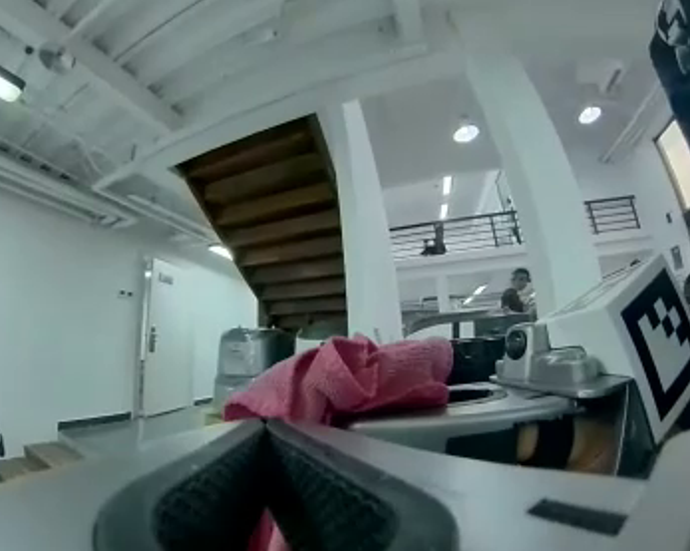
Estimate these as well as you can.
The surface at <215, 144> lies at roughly 1.97 metres from the camera.
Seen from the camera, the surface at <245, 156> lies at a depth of 2.23 metres.
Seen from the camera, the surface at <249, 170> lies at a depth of 2.42 metres.
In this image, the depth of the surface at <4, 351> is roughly 1.45 metres.
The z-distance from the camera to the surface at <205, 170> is 2.30 metres.
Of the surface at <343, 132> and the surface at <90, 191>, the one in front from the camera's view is the surface at <343, 132>.
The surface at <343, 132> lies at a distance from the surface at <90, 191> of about 2.45 metres.
